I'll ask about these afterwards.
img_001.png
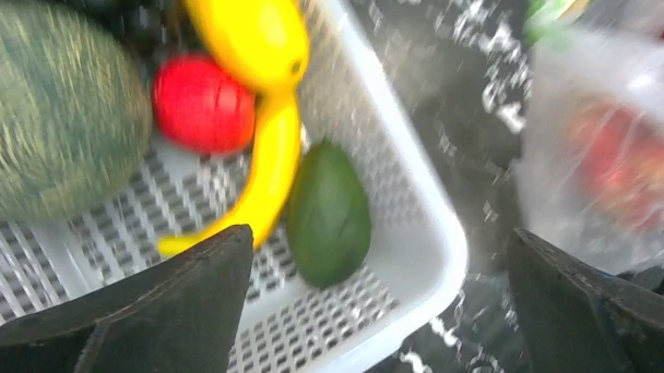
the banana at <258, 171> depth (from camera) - 31.7 cm
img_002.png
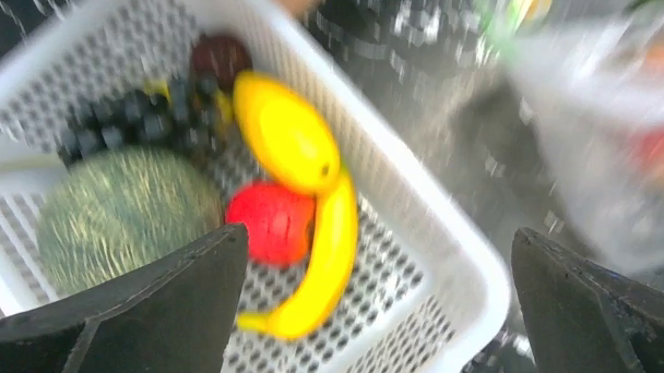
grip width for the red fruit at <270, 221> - 6.5 cm
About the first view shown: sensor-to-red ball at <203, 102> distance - 28.6 cm
